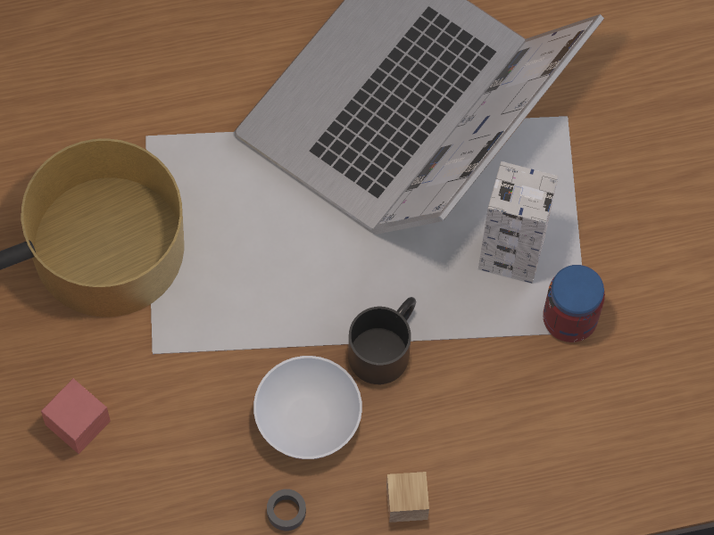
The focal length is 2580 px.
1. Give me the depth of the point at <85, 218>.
3.32 m
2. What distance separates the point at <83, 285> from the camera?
3.16 m
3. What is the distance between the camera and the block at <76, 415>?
3.17 m
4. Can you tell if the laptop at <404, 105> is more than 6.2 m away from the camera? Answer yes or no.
no
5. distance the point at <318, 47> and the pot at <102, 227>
0.38 m
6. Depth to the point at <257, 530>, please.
3.18 m
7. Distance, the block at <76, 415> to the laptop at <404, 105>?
0.60 m
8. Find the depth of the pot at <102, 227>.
3.31 m
